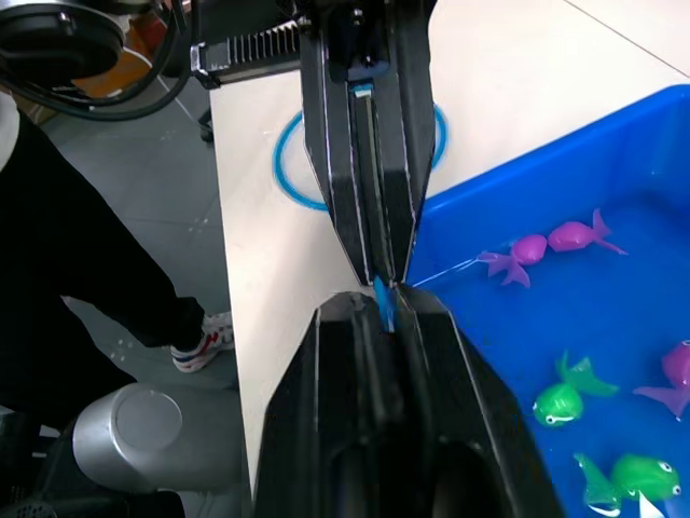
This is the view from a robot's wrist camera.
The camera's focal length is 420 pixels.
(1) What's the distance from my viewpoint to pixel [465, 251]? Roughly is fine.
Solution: 24cm
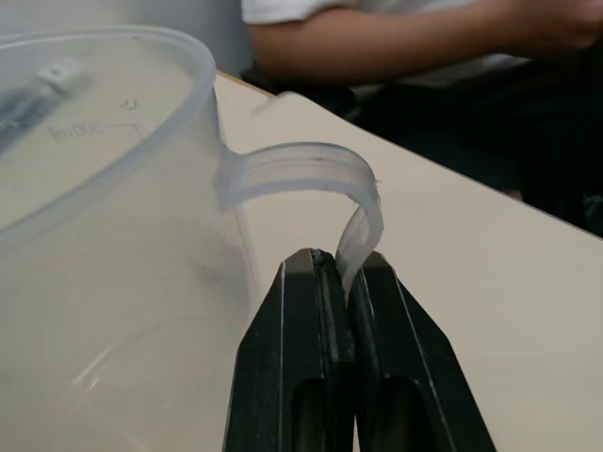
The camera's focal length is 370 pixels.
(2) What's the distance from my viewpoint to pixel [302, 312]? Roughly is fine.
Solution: 6cm
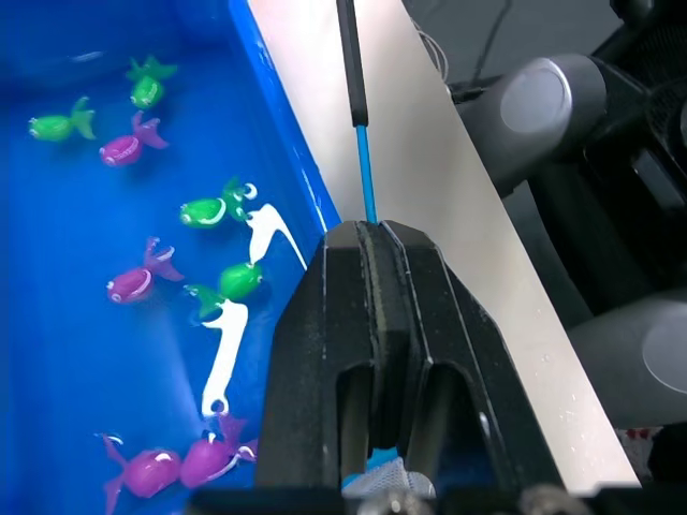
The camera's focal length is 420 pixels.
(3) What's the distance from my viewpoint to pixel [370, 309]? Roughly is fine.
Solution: 6cm
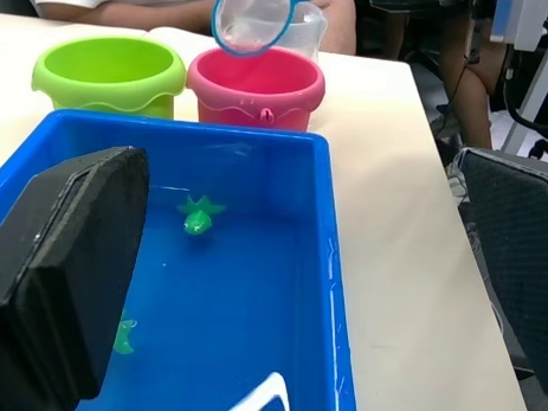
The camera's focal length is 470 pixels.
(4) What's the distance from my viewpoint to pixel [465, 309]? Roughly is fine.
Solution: 32cm
